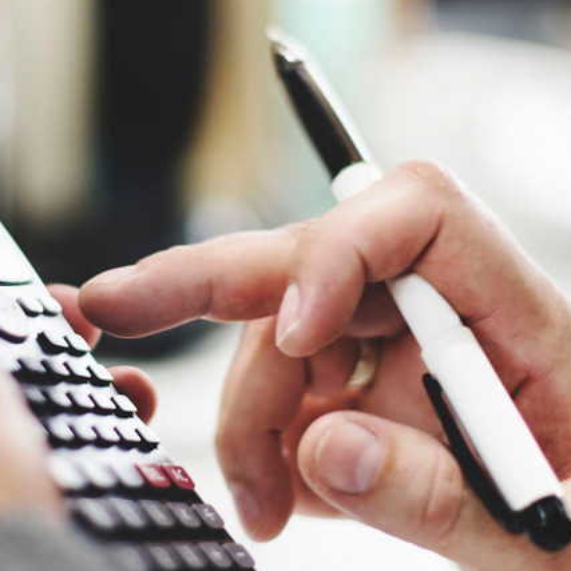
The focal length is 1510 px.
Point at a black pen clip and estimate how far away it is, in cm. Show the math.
Location: (470, 460)
Edges: (421, 375), (512, 532)
Apparent size = √((512 - 421)² + (532 - 375)²) = 181 px
Real size ≈ 3.8 cm
Depth = focal length · real size / apparent size = 1510 · 3.8 / 181 = 31.7 cm
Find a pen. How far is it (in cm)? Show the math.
Location: (441, 341)
Edges: (273, 28), (552, 548)
Apparent size = √((552 - 273)² + (548 - 28)²) = 590 px
Real size ≈ 12.6 cm
Depth = focal length · real size / apparent size = 1510 · 12.6 / 590 = 32.2 cm
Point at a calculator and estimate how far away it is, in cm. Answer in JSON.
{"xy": [35, 352], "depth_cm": 33.5}
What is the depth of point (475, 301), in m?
0.348
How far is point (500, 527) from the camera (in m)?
0.318
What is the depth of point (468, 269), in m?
0.346
